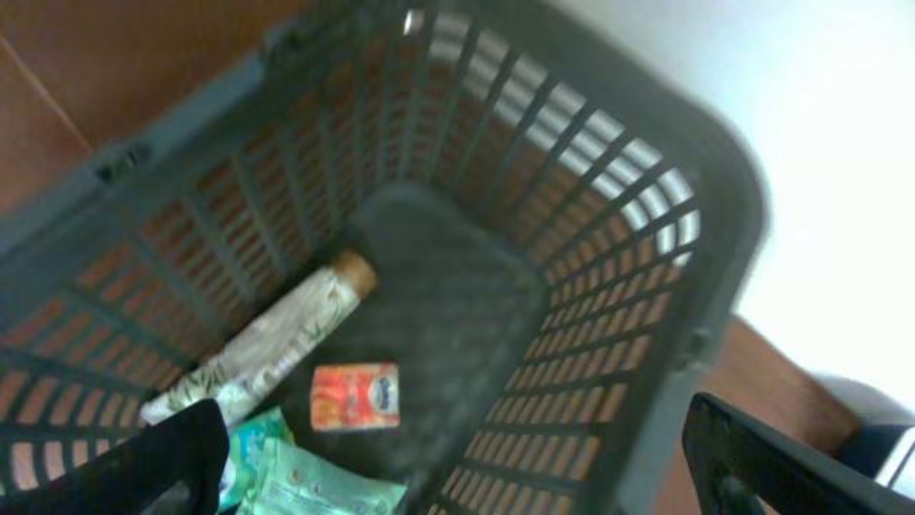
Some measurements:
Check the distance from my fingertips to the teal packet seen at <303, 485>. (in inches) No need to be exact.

13 inches

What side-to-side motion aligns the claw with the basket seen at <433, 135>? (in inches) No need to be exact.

left by 1 inch

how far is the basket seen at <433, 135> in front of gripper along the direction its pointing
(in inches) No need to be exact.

15 inches

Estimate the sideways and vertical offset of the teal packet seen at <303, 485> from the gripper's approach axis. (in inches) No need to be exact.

left by 5 inches, down by 10 inches

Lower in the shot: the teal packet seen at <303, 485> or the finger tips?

the teal packet seen at <303, 485>

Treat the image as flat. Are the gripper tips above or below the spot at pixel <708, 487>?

above

